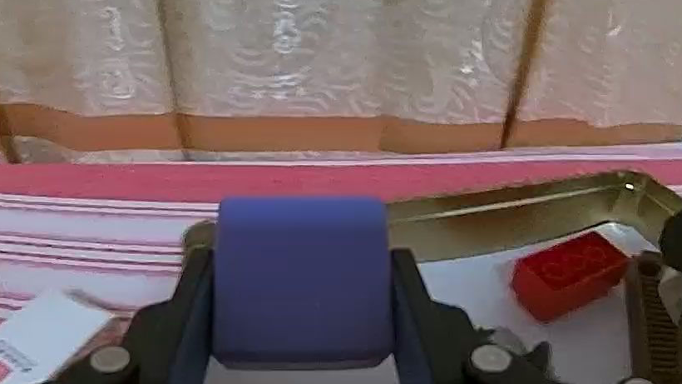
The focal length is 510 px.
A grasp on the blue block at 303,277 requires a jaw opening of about 1.5 in.
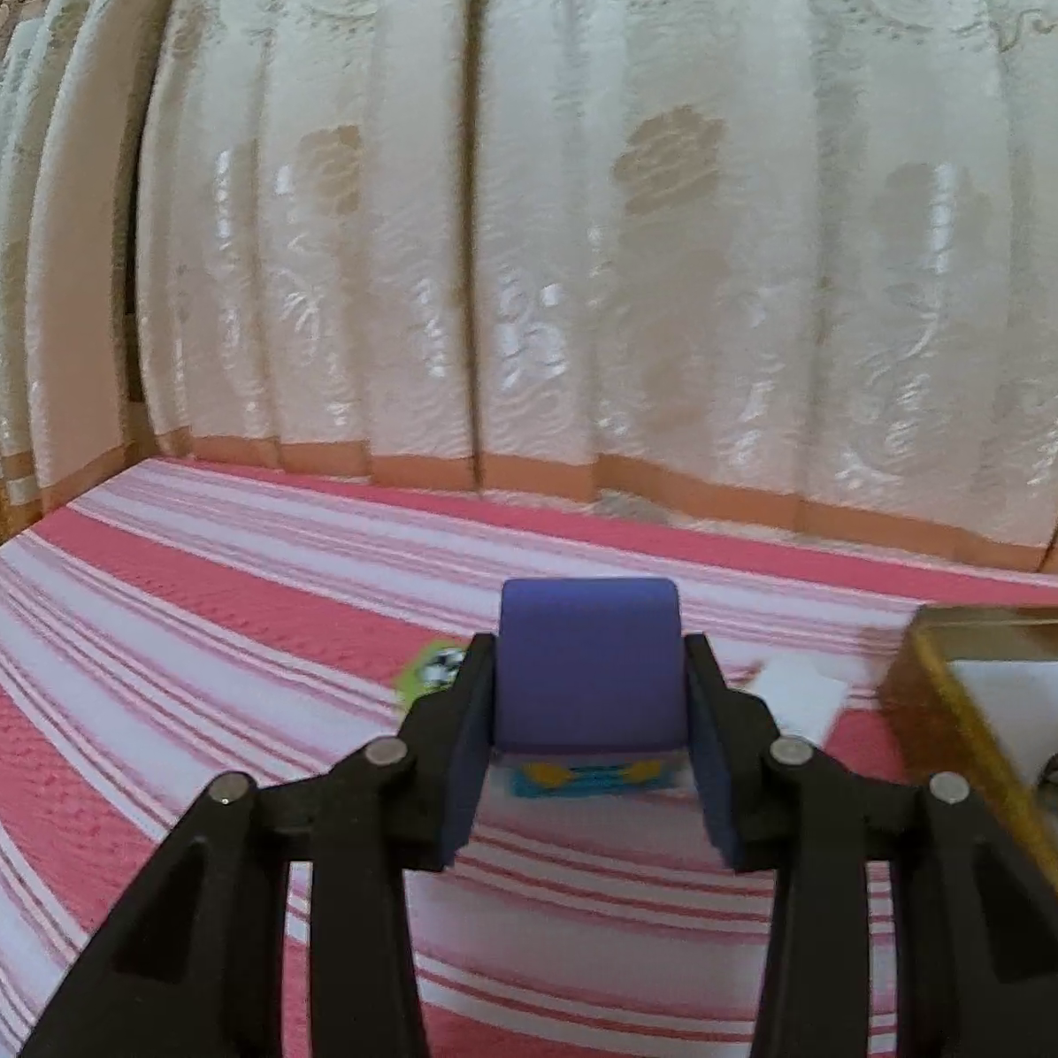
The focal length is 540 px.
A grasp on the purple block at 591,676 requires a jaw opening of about 1.5 in.
